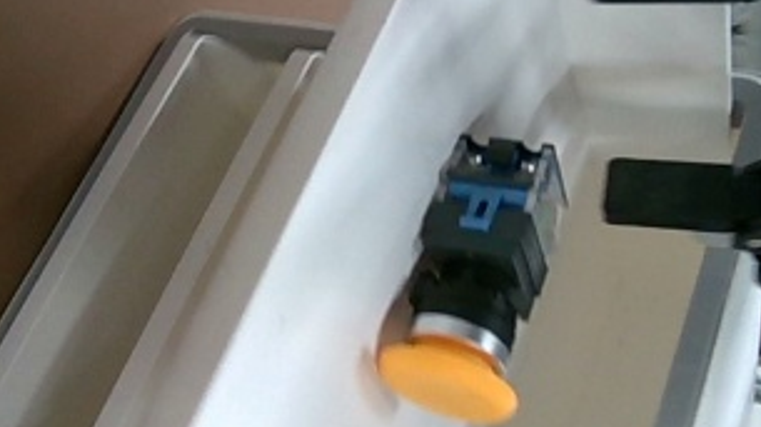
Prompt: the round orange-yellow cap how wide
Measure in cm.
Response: 4.0 centimetres.

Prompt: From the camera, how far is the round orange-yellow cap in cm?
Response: 26.6 centimetres.

